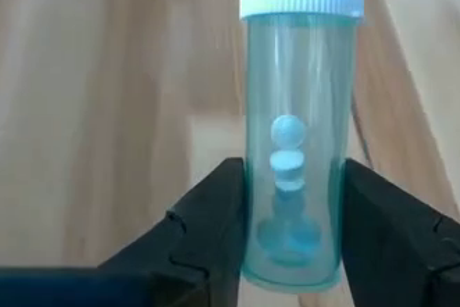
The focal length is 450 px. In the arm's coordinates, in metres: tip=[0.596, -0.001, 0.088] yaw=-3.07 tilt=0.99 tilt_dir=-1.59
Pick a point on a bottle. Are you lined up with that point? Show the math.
Bottle: pixel (300, 10)
Going straight down, the gripper lands at: (297, 180)
Gap right in the image: about -0.006 m
Gap up in the image: about 0.016 m
Image right, in the arm's axes = (cos(yaw), sin(yaw)) = (cos(-3.07), sin(-3.07)) = (-0.997, -0.072)
Image up, in the arm's axes = (-sin(yaw), cos(yaw)) = (0.072, -0.997)
Move = gap right * image right + gap up * image up = -0.006 * (-0.997, -0.072) + 0.016 * (0.072, -0.997) = (0.007, -0.016) m
New position = tip + move = (0.596, -0.001) + (0.007, -0.016) = (0.603, -0.017) m
Distance to move = sqrt(0.007^2 + (-0.016)^2) = 0.017 m
Lined up (within 0.02 m)? 0.017 < 0.02, so yes
